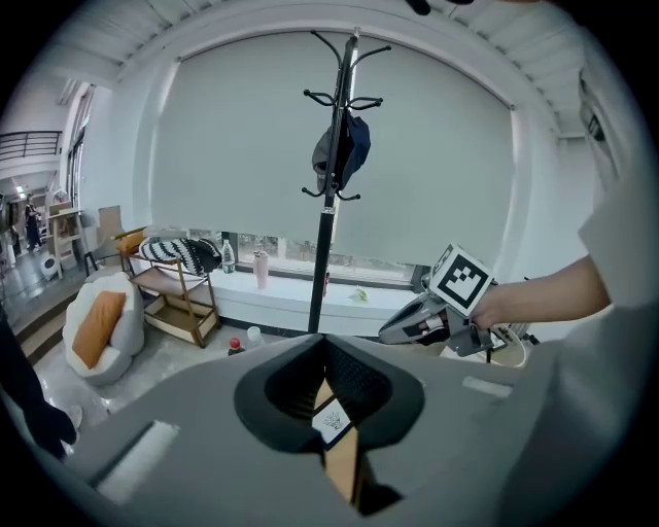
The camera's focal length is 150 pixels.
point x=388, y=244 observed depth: 1105 mm
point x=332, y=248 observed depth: 1119 mm
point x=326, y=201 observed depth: 530 mm
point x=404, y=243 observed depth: 1102 mm
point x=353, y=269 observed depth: 1413 mm
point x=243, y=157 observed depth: 893 mm
